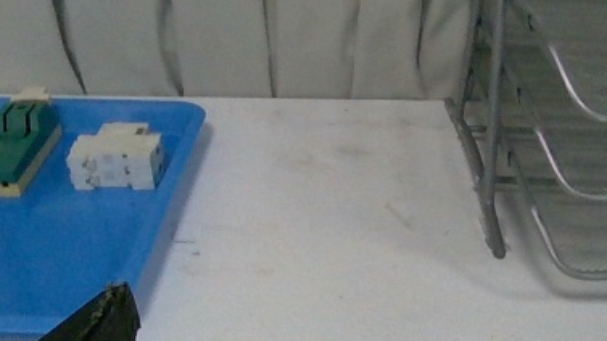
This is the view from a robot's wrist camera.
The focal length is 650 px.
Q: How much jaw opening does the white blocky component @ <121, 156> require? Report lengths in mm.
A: 84mm or so.
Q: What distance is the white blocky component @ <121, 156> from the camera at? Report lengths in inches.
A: The depth is 22.9in.
